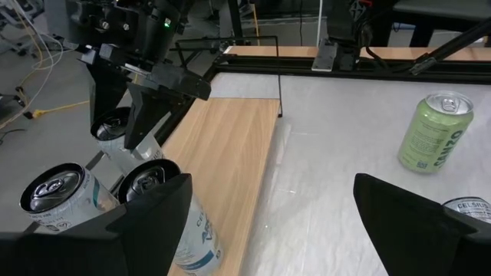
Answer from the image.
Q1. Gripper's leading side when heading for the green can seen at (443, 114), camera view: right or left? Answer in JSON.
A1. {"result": "right"}

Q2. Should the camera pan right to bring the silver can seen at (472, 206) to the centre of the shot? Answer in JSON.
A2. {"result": "yes"}

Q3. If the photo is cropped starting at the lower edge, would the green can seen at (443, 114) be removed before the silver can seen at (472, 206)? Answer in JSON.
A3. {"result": "no"}

